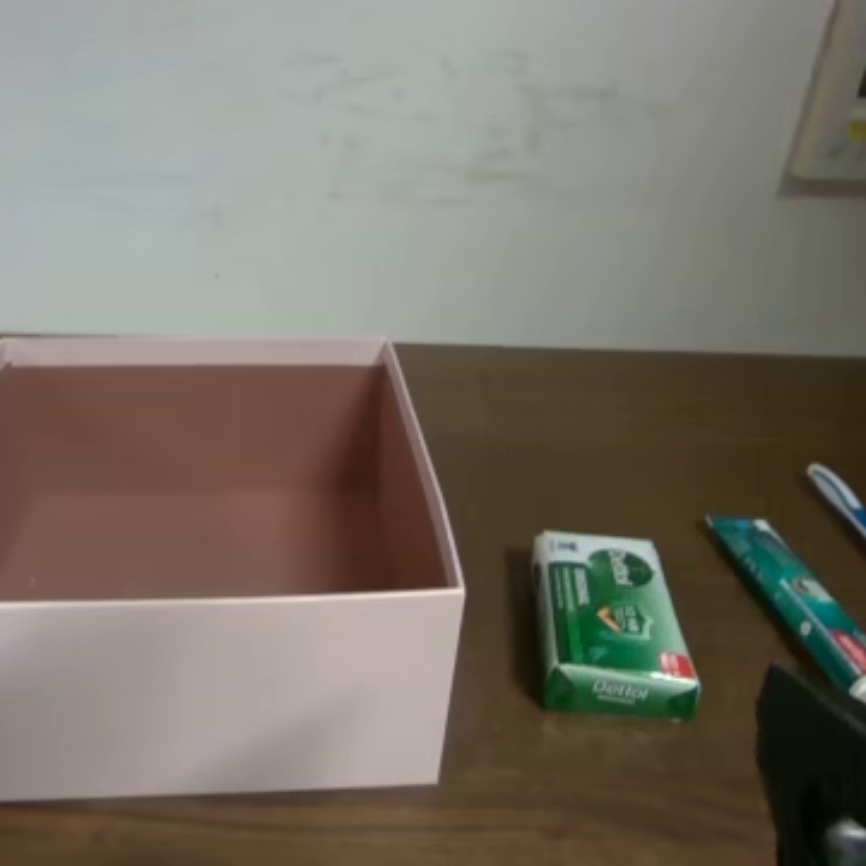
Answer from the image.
If the robot clears objects from left to right in the image, which does it pick first, the green packet at (614, 645) or the toothpaste tube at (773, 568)?
The green packet

Is there more horizontal room between the toothpaste tube and the right edge of the photo than between it and the left edge?
No

Should the operator aim the camera further right or left to frame the green packet at (614, 645) in the middle?
Right

